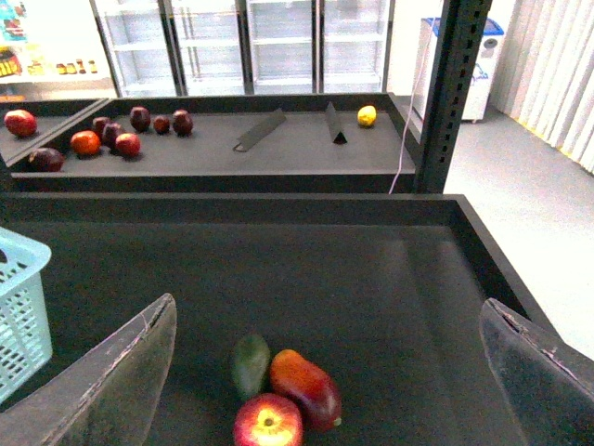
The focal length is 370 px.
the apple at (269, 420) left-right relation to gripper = left
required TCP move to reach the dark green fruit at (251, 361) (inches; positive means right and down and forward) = (-2.8, 13.3, 10.4)
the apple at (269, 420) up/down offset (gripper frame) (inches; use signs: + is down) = 12.7
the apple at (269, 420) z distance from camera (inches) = 16.2
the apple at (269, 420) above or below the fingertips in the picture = below
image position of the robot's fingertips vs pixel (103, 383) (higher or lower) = higher
